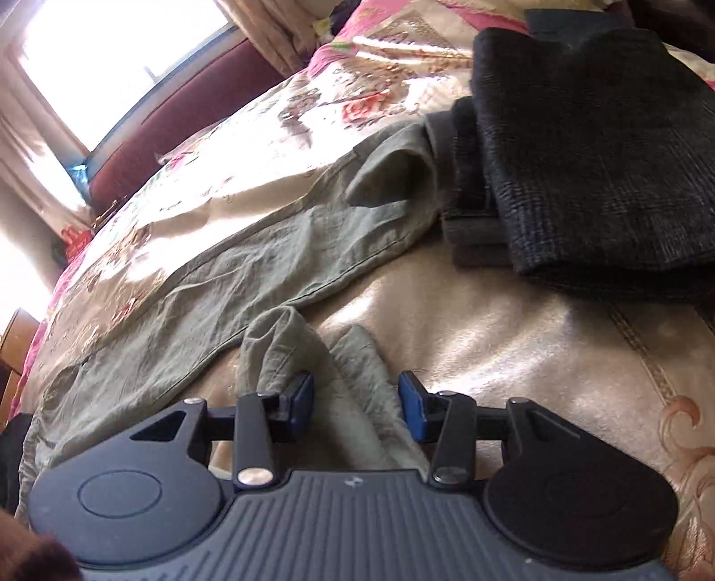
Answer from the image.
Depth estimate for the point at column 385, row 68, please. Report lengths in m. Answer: I'd say 0.424 m.
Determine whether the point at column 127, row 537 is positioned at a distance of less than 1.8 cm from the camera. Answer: No
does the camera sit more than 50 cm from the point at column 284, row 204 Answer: No
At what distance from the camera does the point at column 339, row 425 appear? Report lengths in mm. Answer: The point at column 339, row 425 sits about 121 mm away.
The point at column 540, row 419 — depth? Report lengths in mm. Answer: It's about 72 mm away.
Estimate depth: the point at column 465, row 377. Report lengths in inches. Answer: That's 5.5 in.
